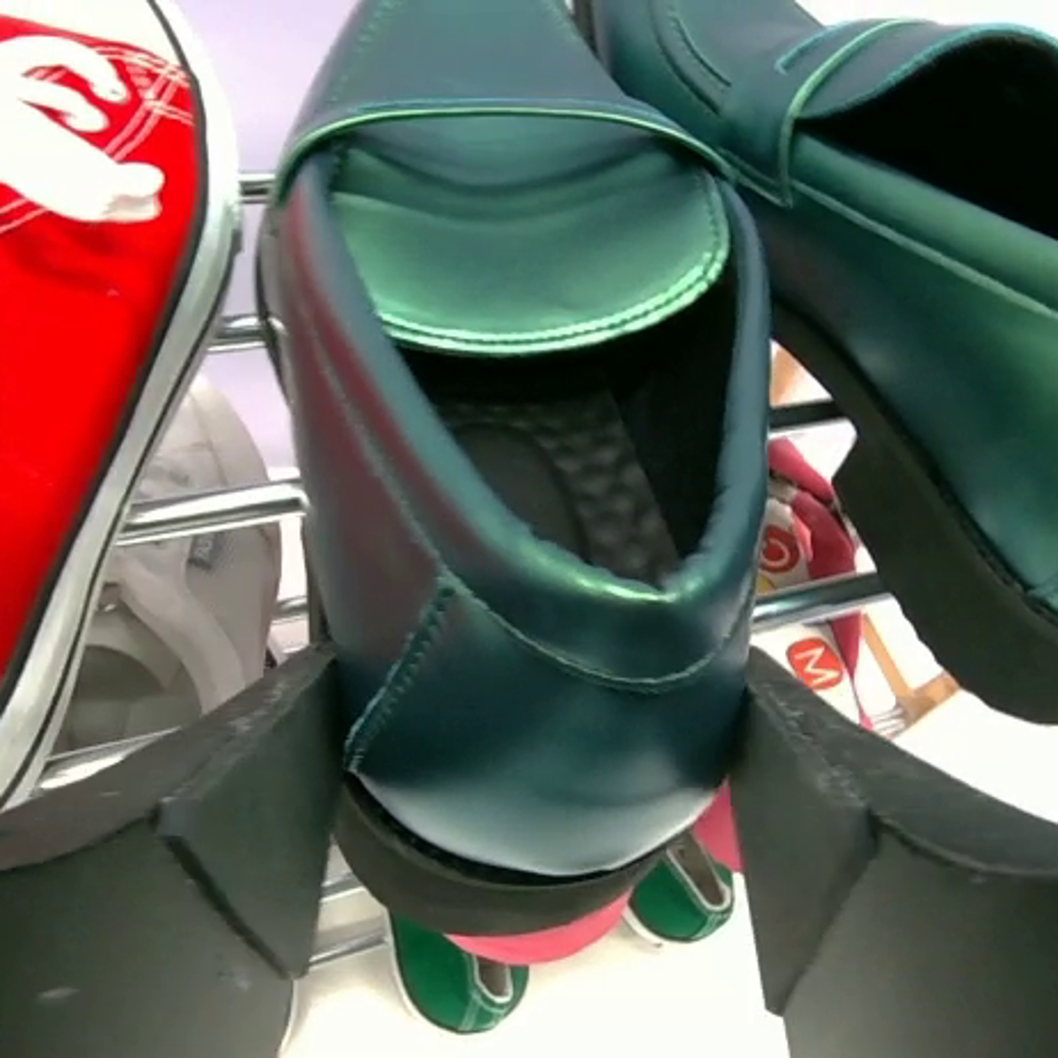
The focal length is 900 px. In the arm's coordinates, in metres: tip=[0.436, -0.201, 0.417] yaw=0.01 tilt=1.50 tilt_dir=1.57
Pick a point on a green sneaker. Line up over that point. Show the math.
Green sneaker: at (466, 995)
Where the gripper would land: (414, 999)
Offset right in the image ~ 0.021 m
Offset up in the image ~ 0.000 m
Image right, in the arm's axes = (cos(yaw), sin(yaw)) = (cos(0.01), sin(0.01)) = (1.000, 0.010)
Image up, in the arm's axes = (-sin(yaw), cos(yaw)) = (-0.010, 1.000)
Move = offset right * image right + offset up * image up = 0.021 * (1.000, 0.010) + 0.000 * (-0.010, 1.000) = (0.021, 0.000) m
Goal = tip + move = (0.436, -0.201) + (0.021, 0.000) = (0.457, -0.201) m
Length of the move = sqrt(0.021**2 + 0.000**2) = 0.021 m
Lined up before moving (within 0.02 m)? 0.021 >= 0.02, so no
